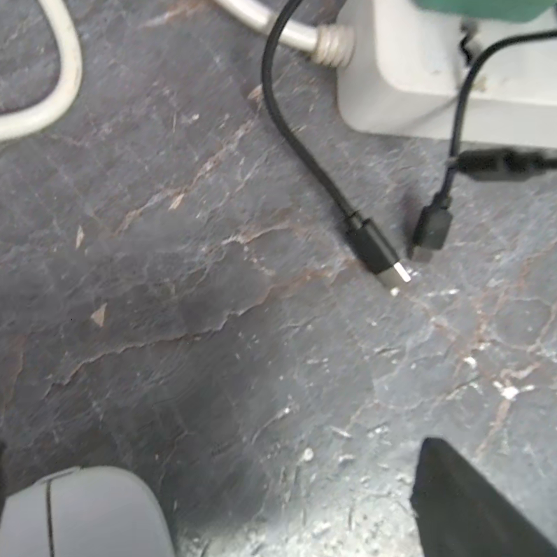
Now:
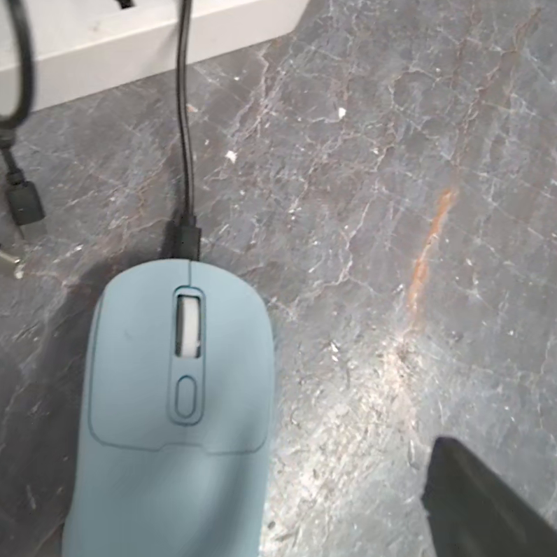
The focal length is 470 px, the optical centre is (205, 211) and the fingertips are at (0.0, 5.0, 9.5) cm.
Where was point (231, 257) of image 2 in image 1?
out of view
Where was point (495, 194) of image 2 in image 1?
out of view
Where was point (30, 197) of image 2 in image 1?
[444, 225]
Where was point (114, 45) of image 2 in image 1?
out of view
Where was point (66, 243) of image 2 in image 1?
[444, 281]
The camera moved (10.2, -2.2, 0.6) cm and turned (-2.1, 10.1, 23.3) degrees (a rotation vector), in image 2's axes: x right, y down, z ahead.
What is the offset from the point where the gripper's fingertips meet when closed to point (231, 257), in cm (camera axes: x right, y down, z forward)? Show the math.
Match in image 1: out of view, so can't triangulate
Depth by eye ≈ 17.4 cm
Right of the camera = (x − centre x) × depth ÷ focal length = (231 − 205) × 17.4 ÷ 470 = 1.0 cm
Down from the camera = (y − centre y) × depth ÷ focal length = (257 − 211) × 17.4 ÷ 470 = 1.7 cm
Offset = (right, down, depth) − fingertips = (1.0, 1.7, 17.4) − (0.0, 5.0, 9.5) = (1.0, -3.3, 7.9) cm
Between the fingers? no
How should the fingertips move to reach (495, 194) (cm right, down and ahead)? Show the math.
Match in image 1: out of view, so can't triangulate
Depth by eye ≈ 20.2 cm
Right of the camera = (x − centre x) × depth ÷ focal length = (495 − 205) × 20.2 ÷ 470 = 12.5 cm
Down from the camera = (y − centre y) × depth ÷ focal length = (194 − 211) × 20.2 ÷ 470 = -0.7 cm
Offset = (right, down, depth) − fingertips = (12.5, -0.7, 20.2) − (0.0, 5.0, 9.5) = (12.5, -5.7, 10.7) cm
Between the fingers? no
